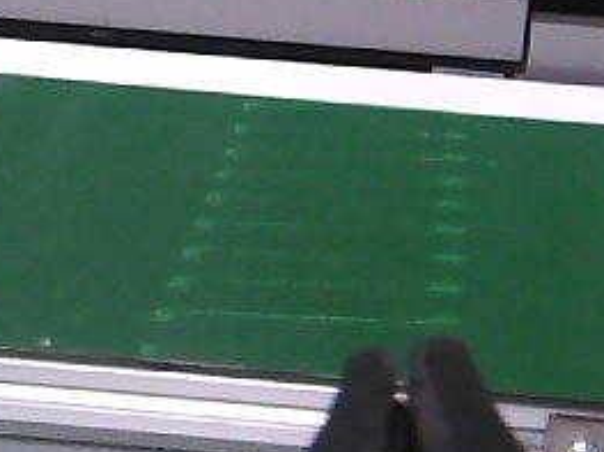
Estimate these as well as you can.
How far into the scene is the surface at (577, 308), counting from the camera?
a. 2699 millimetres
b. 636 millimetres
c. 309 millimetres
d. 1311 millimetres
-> c
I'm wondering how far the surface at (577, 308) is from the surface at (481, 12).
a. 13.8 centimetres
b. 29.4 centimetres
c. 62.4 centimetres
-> b
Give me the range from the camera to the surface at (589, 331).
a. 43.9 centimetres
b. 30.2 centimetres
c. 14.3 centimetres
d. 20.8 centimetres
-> b
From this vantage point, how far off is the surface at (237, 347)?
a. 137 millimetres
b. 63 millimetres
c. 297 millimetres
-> c
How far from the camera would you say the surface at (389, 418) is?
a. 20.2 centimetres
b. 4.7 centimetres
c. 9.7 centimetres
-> c
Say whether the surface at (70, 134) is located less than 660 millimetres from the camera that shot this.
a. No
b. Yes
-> b
